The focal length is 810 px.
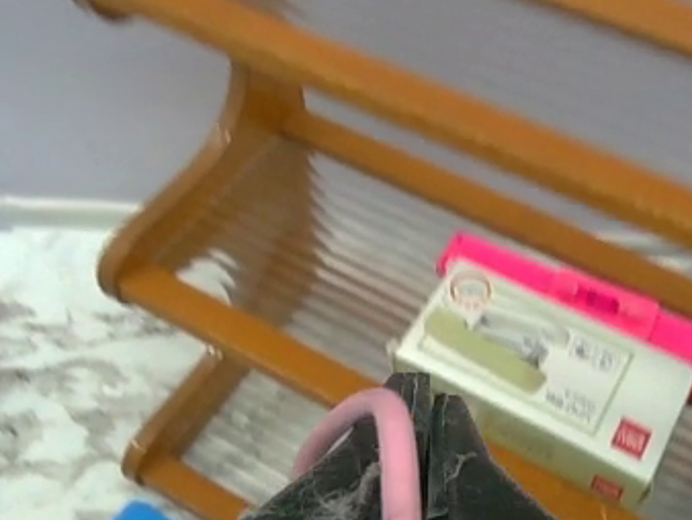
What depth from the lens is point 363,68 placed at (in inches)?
10.60

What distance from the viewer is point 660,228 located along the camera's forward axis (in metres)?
0.222

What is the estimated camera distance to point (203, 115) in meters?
0.560

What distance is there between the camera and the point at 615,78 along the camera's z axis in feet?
0.960

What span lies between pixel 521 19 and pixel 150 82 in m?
0.303

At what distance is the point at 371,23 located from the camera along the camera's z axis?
1.190 ft

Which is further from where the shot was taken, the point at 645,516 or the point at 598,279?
the point at 598,279

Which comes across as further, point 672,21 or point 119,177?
point 119,177

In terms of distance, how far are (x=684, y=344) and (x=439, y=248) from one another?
0.424ft

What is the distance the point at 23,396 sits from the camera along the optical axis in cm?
54.3

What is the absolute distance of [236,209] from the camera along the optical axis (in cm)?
44.0

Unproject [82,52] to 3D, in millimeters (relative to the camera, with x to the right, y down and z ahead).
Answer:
(-159, -127, 528)

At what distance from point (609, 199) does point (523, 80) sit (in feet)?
0.352

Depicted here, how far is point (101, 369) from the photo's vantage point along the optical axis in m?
0.552

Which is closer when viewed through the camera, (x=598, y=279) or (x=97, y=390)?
(x=598, y=279)

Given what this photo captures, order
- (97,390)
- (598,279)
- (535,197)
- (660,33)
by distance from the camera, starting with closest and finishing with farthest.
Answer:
1. (660,33)
2. (598,279)
3. (535,197)
4. (97,390)

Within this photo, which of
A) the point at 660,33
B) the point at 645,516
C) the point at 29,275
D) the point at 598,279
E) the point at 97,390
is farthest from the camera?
the point at 29,275

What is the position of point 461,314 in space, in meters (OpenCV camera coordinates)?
(0.048, 0.022, 0.328)

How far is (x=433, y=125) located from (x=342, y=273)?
0.540ft

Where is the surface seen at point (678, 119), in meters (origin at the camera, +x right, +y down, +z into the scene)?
(0.121, -0.052, 0.282)

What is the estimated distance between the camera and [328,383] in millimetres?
348

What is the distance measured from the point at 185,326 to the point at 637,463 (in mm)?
207

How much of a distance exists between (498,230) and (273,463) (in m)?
0.210
